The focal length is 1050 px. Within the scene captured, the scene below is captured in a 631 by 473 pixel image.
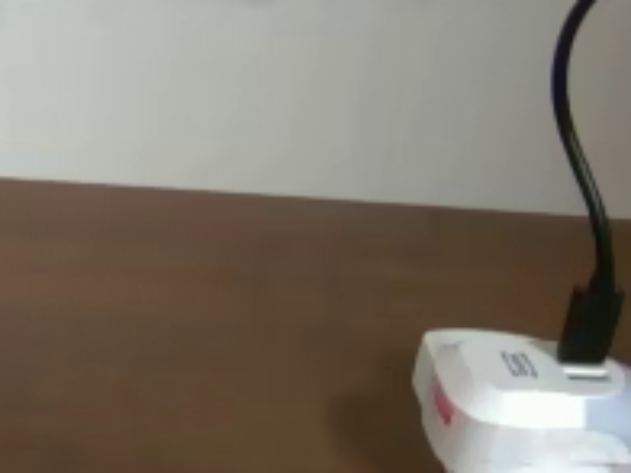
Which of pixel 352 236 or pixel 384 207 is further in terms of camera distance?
pixel 384 207

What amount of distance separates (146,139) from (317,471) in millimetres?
272

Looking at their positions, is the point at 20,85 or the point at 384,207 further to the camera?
the point at 384,207

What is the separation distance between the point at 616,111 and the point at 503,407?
330 millimetres

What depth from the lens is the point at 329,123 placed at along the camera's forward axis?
0.631 metres

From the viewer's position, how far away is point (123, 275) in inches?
20.60

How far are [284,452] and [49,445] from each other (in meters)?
0.092

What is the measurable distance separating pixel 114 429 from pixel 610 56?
0.372 m

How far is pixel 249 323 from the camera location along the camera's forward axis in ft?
1.642

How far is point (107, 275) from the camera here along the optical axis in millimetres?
520

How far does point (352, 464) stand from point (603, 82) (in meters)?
0.320

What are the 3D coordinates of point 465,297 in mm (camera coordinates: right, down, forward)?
(70, 31, 562)

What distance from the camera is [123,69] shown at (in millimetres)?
593

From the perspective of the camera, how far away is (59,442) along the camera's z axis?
1.280 feet

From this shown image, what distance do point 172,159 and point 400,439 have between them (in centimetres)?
25.3

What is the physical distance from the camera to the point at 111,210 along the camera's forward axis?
58.9 cm

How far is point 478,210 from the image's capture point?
0.667 m

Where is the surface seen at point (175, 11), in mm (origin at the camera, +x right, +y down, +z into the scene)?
(-77, -124, 586)

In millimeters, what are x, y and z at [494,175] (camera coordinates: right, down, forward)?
(98, -34, 661)

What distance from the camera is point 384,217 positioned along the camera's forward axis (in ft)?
2.089
